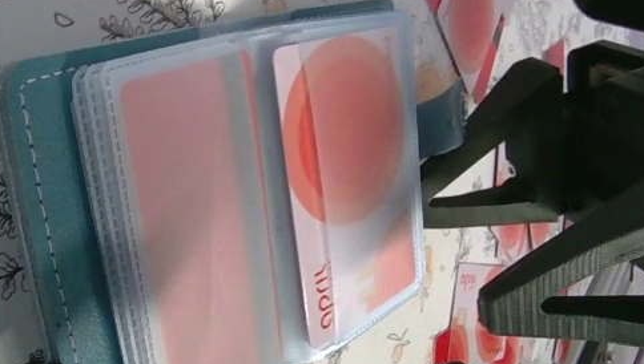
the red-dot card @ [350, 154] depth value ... 6.7 inches
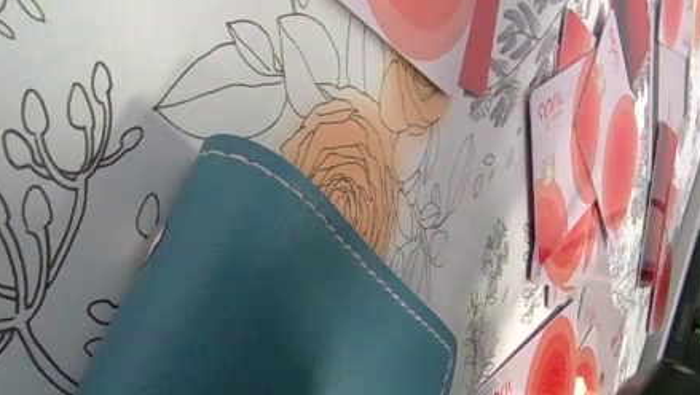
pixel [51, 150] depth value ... 3.0 inches
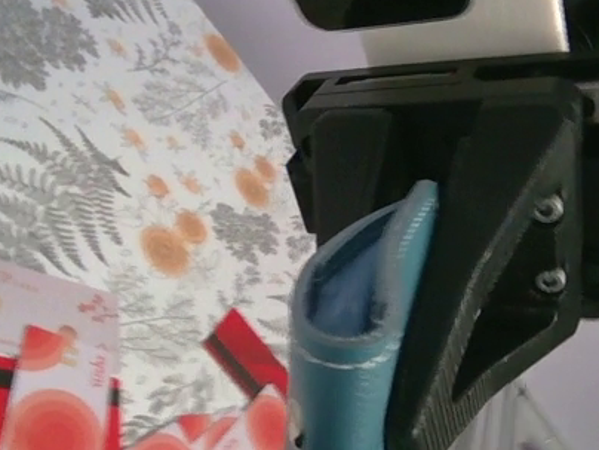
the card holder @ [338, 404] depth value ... 3.4 inches
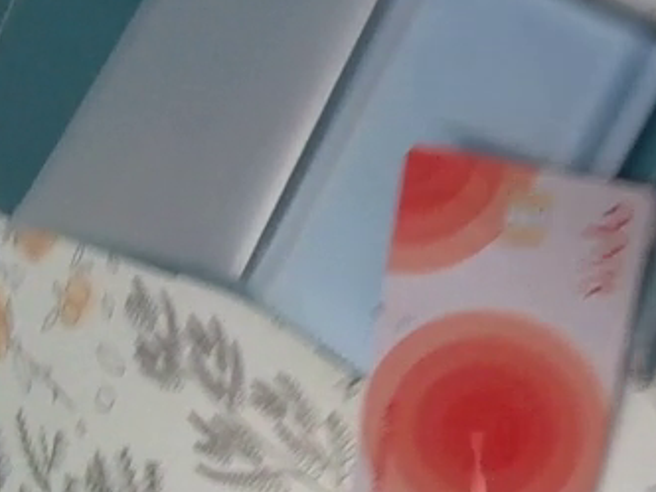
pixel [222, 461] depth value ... 9.1 inches
